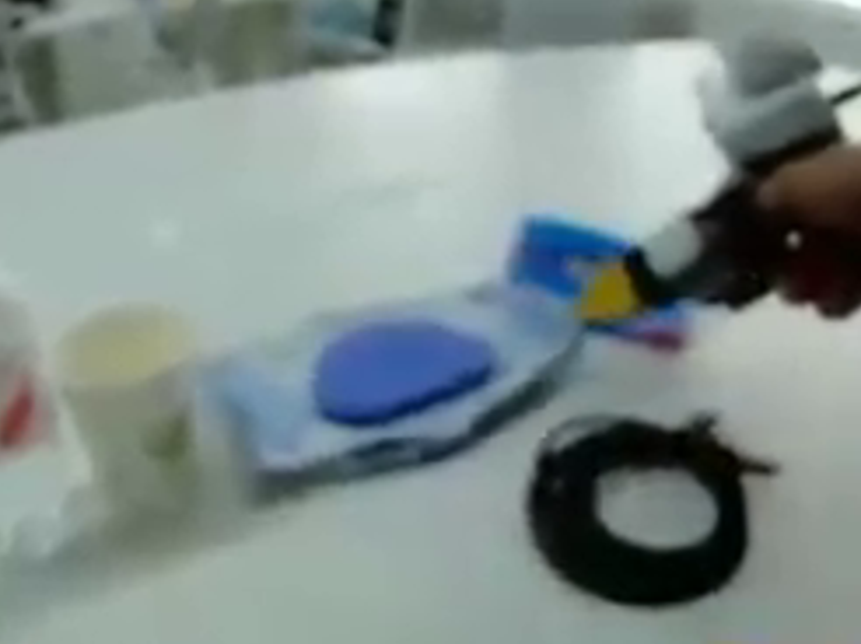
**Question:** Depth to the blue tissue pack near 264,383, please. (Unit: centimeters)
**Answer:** 40.6 centimeters

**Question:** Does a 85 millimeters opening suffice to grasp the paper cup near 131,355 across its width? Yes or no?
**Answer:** yes

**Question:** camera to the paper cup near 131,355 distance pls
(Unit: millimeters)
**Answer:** 314 millimeters

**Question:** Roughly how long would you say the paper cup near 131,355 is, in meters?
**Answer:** 0.095 meters

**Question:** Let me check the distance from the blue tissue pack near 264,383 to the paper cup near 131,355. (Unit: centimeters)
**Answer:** 10.5 centimeters

